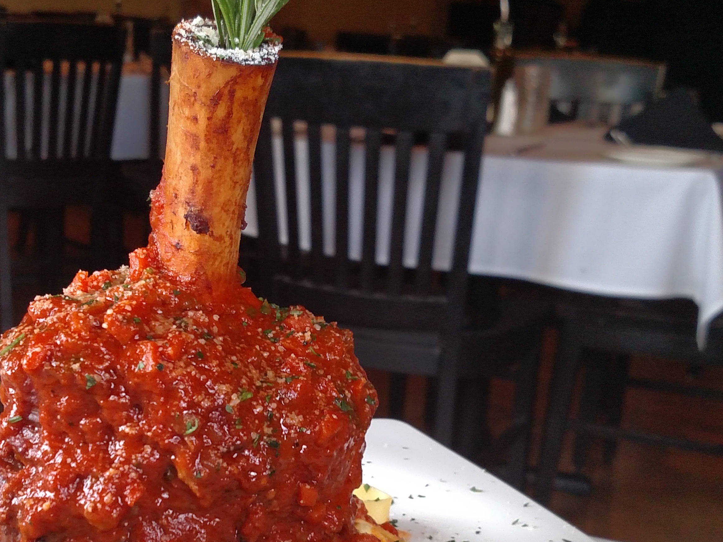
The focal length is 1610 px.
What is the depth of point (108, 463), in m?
1.11
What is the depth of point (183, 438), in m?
1.10
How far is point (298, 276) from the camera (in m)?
2.58
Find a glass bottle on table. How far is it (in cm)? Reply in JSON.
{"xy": [502, 53], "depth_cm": 334.0}
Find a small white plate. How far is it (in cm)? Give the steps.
Pixel: (655, 156)
Edges: (601, 153), (711, 158)
Span in pixels = sqrt((711 - 601)^2 + (158 - 153)^2) = 110 px
Physical span ≈ 18.1 cm
Distance = focal length * physical span / span in pixels = 1610 * 18.1 / 110 = 264.9 cm
